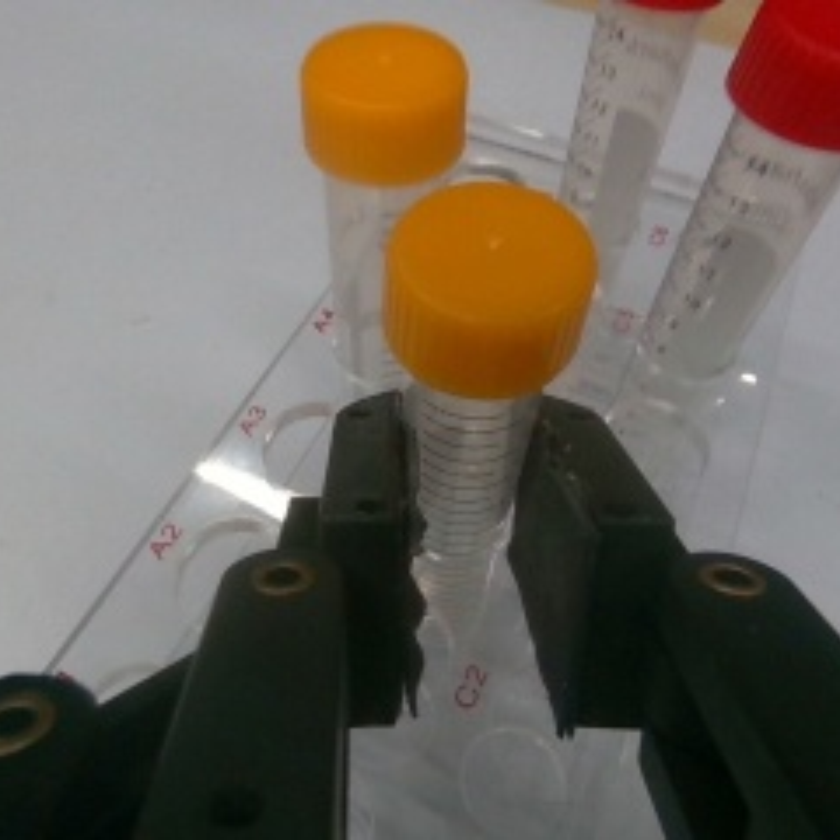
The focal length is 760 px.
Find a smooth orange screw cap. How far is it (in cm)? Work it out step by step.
Location: (488, 274)
Opposite edges: (491, 183), (491, 397)
Apparent span = 397 - 183 = 214 px
True span ~ 1.8 cm
Distance from the camera = focal length * true span / apparent span = 760 * 1.8 / 214 = 6.4 cm
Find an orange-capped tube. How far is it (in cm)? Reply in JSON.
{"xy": [386, 78], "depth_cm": 9.1}
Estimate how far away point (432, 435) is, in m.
0.086
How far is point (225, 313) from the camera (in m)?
0.232
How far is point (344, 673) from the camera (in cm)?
6.2
